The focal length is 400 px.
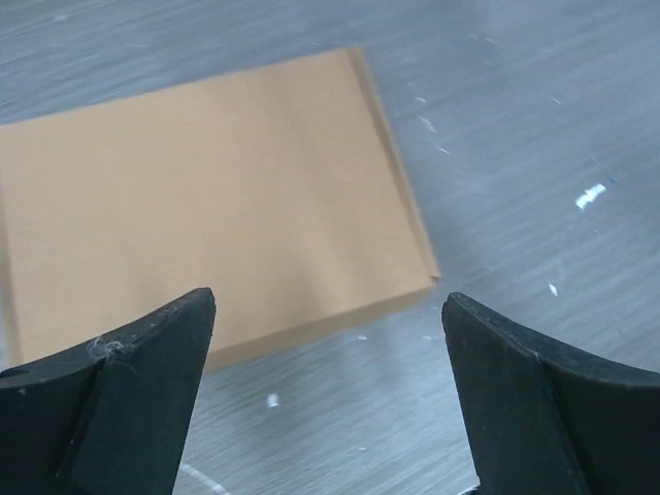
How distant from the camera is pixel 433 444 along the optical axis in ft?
0.946

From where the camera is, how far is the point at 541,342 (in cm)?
9.4

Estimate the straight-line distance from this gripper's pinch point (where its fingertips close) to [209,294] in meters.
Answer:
0.042

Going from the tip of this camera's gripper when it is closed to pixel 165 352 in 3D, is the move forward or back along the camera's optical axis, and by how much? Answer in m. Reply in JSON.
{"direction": "back", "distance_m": 0.042}

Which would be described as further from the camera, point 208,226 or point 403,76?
point 403,76

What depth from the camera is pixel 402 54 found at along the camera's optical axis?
36.3 cm

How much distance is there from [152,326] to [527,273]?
0.976ft

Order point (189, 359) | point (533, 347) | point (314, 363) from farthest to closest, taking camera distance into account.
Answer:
point (314, 363)
point (189, 359)
point (533, 347)

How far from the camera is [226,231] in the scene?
10.00 inches

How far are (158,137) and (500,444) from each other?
258mm

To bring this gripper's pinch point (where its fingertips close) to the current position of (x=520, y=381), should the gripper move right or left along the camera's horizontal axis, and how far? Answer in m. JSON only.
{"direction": "right", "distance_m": 0.044}

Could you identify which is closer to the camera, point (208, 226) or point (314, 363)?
point (208, 226)

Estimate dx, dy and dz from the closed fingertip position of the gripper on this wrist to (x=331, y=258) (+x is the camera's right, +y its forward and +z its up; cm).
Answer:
(0.3, 10.5, 1.1)

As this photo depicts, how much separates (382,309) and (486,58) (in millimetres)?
260

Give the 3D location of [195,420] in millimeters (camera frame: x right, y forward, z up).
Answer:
(-95, 284, -121)

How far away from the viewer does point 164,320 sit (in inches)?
4.36

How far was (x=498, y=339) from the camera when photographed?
0.329 feet

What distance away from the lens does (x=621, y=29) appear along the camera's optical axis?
38.3 centimetres

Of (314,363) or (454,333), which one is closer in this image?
(454,333)

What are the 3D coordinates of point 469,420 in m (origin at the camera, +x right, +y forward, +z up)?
(0.042, 0.122, -0.052)

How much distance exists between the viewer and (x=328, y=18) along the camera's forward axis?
1.205 ft

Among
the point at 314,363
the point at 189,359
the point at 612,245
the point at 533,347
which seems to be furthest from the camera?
the point at 612,245

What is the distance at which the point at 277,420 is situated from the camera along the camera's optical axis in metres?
0.287

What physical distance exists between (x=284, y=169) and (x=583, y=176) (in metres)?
0.260

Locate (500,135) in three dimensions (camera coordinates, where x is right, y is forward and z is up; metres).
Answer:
(0.148, 0.349, 0.099)

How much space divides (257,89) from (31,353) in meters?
0.214

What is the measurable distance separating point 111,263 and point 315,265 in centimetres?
12.4
